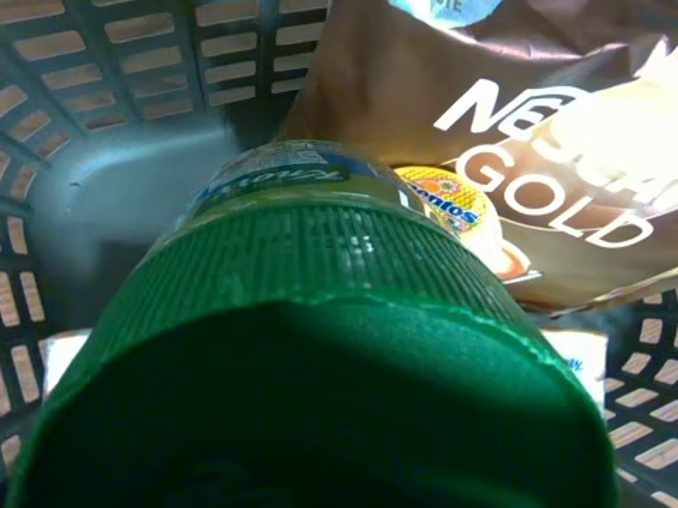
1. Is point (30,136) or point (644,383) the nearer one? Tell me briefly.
Point (30,136), by the look of it.
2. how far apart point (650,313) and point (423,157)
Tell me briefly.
Approximately 24cm.
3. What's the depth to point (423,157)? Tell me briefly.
Its depth is about 16cm.
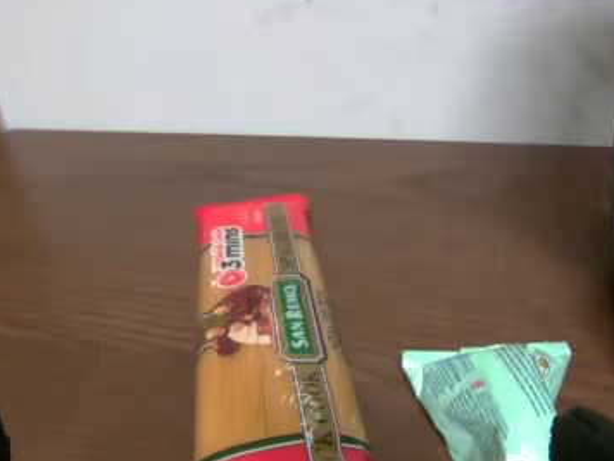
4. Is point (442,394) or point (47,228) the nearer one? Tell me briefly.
Point (442,394), by the look of it.
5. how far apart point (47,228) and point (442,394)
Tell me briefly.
Approximately 38cm.
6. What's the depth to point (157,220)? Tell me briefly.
Its depth is about 50cm.
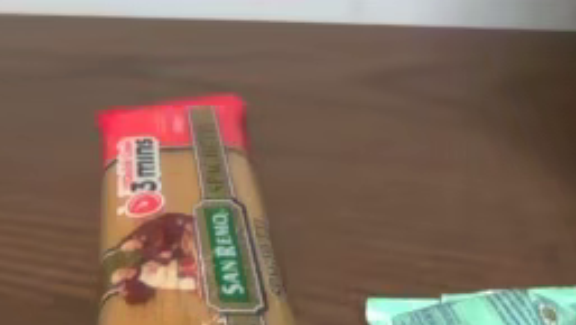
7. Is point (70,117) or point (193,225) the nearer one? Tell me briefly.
Point (193,225), by the look of it.
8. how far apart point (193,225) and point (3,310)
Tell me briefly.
Approximately 10cm.
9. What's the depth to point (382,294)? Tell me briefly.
Its depth is about 35cm.
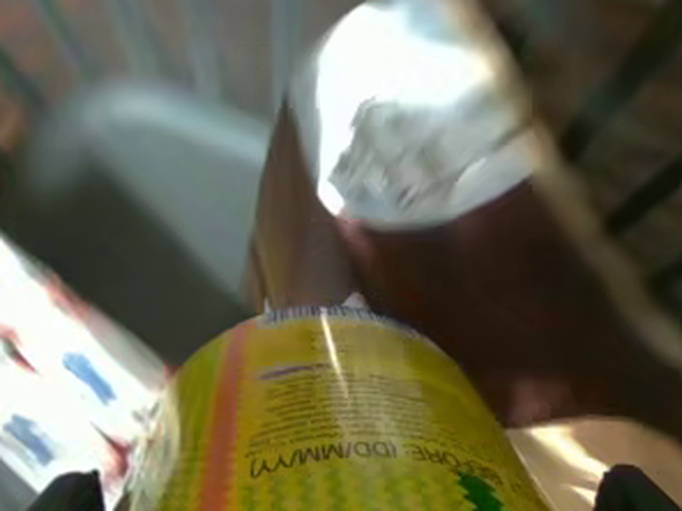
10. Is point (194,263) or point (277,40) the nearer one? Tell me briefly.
Point (277,40), by the look of it.
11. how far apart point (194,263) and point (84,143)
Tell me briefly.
Approximately 7cm.
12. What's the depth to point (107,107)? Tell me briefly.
Its depth is about 34cm.
